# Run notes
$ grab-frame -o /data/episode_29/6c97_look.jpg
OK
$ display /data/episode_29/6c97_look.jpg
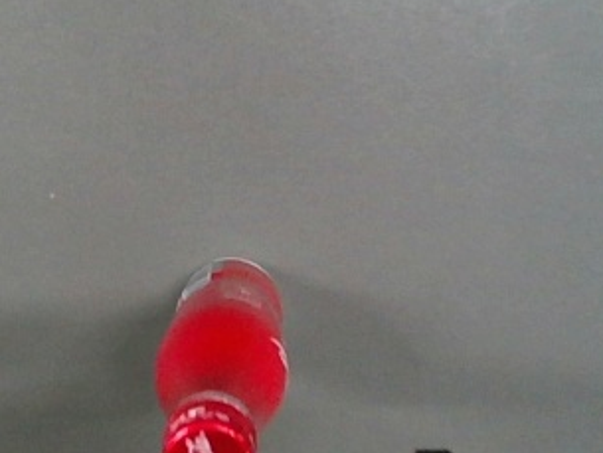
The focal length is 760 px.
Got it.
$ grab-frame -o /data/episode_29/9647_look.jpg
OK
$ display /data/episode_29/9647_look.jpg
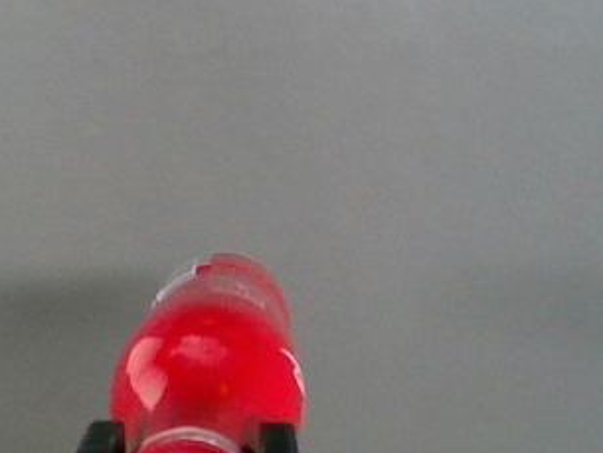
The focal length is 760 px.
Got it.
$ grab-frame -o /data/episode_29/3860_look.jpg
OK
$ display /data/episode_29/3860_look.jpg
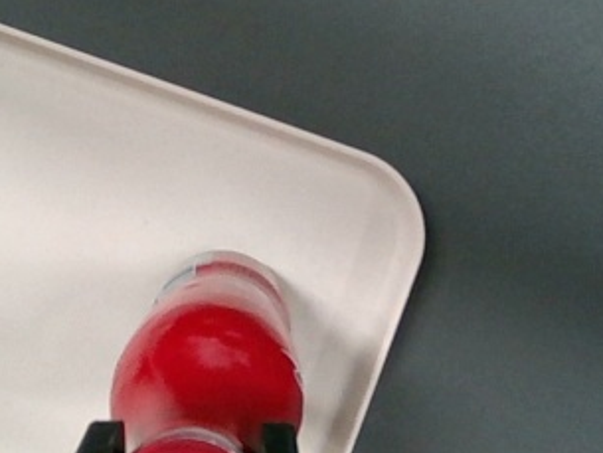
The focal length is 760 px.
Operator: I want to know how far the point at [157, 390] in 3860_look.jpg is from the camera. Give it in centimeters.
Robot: 17 cm
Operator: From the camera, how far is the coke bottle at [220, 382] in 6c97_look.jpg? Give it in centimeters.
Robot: 25 cm
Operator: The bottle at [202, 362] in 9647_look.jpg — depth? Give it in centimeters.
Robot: 17 cm
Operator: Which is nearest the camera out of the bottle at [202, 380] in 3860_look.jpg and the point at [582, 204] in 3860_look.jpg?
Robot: the bottle at [202, 380] in 3860_look.jpg
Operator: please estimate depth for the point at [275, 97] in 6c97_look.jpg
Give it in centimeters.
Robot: 38 cm
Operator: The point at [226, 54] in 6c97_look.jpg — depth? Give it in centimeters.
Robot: 38 cm
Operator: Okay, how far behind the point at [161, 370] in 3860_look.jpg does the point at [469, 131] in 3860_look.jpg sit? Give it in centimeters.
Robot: 15 cm
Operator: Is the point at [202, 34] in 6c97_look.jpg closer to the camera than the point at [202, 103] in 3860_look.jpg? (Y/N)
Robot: N
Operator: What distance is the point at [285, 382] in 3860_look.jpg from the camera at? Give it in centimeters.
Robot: 18 cm
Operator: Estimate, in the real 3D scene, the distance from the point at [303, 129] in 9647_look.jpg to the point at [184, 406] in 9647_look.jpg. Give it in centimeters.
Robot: 42 cm
